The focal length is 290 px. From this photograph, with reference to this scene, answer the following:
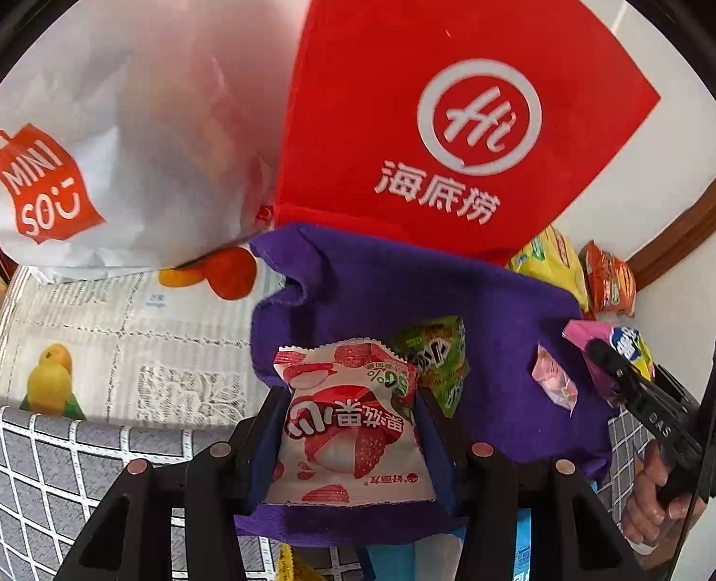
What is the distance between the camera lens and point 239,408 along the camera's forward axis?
165 millimetres

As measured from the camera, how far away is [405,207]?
210mm

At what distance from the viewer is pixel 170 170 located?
5.15 inches

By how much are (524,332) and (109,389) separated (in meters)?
0.37

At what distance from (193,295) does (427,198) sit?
0.19 meters

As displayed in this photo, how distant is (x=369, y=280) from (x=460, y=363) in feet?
0.34

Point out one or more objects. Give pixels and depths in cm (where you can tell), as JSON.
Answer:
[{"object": "purple cloth bag", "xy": [404, 293], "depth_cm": 24.6}, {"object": "green snack packet", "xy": [439, 362], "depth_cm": 16.9}, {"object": "white Miniso bag", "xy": [93, 155]}, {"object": "small pink packet", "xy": [554, 379], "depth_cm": 22.6}]

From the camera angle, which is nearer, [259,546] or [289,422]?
[289,422]

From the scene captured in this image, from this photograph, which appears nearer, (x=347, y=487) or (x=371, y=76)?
(x=347, y=487)

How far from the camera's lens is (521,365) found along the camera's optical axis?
0.24 m

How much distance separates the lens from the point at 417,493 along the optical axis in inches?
3.10

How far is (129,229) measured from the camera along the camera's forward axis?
0.14 m

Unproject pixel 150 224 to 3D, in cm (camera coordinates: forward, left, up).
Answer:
(14.6, 12.7, 4.5)

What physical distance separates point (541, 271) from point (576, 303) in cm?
7.1

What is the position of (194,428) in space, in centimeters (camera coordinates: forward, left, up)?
(14.6, 10.1, -8.3)

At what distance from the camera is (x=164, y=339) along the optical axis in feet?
0.56

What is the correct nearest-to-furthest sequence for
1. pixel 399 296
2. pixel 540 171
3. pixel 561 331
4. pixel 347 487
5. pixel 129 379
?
pixel 347 487, pixel 129 379, pixel 540 171, pixel 399 296, pixel 561 331

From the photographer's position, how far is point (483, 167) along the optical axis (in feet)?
0.58
